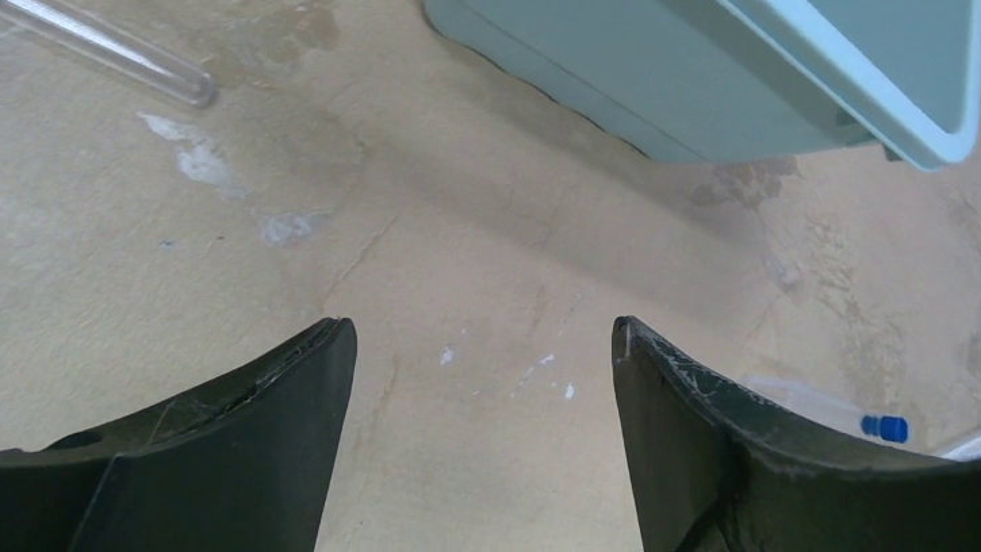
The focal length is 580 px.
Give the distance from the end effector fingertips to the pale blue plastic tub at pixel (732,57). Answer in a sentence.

The gap from the gripper tips to the pale blue plastic tub is around 5.2 inches.

